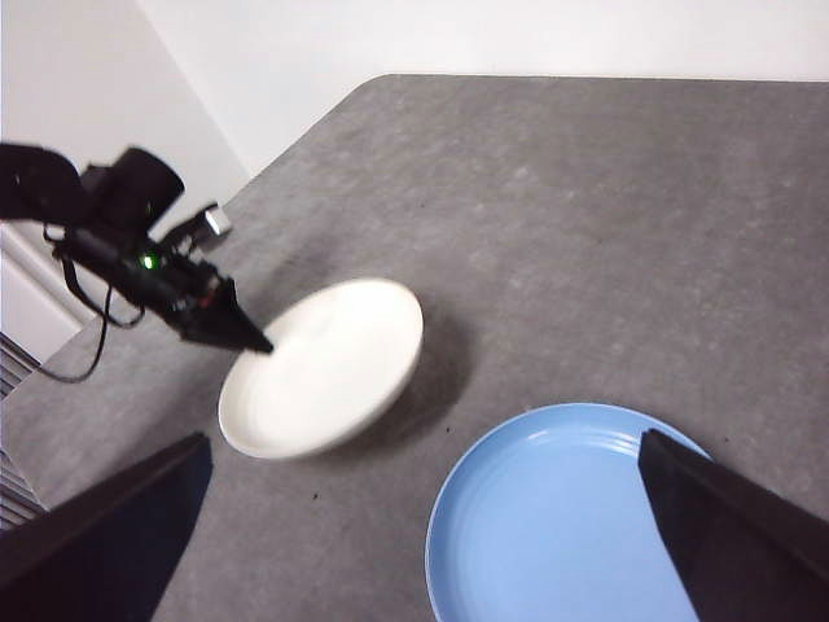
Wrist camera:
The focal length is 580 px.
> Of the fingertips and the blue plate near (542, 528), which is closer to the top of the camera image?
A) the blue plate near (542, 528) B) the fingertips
B
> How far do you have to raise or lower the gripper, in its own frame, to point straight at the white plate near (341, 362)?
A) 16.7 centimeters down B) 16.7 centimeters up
A
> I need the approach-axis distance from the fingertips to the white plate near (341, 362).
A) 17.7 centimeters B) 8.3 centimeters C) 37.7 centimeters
C
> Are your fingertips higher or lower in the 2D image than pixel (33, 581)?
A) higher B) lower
A
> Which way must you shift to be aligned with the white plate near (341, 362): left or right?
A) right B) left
B
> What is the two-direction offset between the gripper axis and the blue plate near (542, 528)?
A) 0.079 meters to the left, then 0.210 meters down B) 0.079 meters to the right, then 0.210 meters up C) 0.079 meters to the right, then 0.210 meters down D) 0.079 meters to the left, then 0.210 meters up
C
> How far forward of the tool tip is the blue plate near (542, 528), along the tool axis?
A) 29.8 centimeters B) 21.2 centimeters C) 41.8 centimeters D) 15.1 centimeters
B
